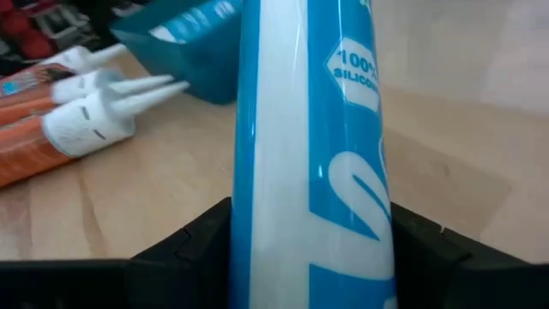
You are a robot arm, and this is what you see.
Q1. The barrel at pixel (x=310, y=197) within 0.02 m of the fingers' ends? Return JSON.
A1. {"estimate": false}

